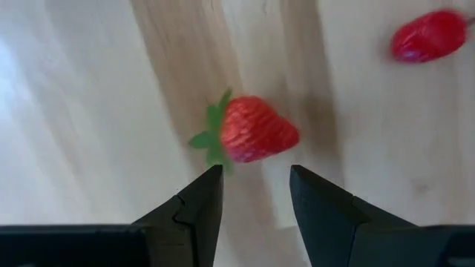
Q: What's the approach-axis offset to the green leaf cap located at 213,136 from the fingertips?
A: About 2.8 centimeters.
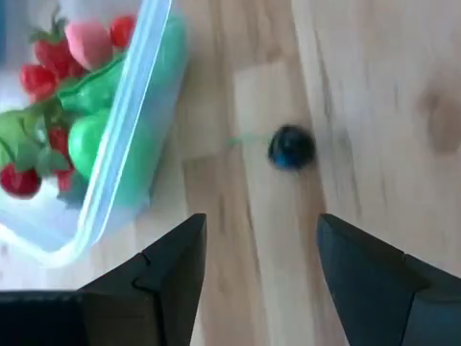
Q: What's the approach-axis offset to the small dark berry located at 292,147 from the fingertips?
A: About 6.7 centimeters.
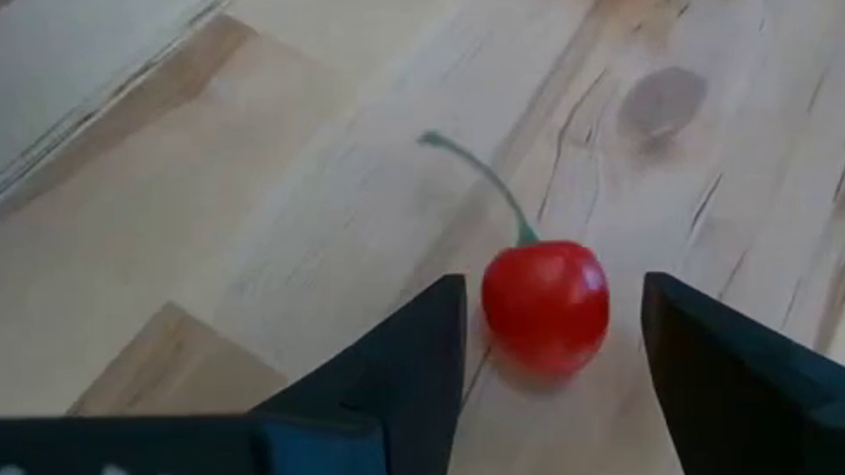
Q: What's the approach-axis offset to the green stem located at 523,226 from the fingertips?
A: About 1.8 centimeters.
